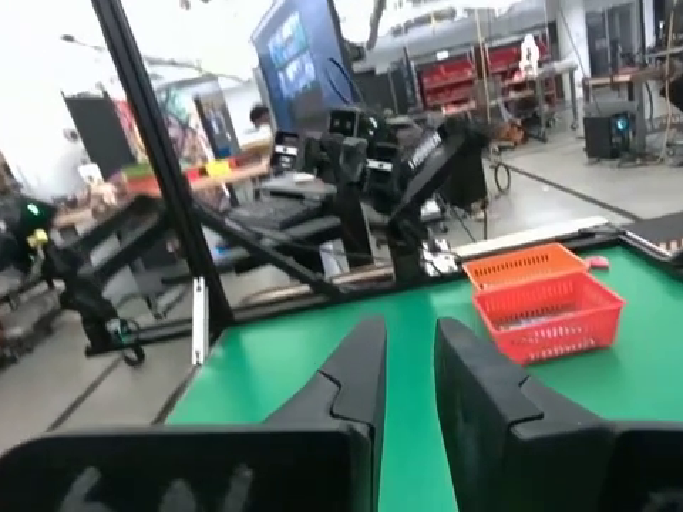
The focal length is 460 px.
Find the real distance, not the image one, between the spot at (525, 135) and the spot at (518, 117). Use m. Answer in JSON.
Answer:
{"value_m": 0.36}
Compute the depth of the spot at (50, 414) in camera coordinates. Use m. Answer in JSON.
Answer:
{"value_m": 2.42}
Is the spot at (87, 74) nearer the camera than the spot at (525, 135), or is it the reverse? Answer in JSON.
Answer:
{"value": "spot at (87, 74)"}
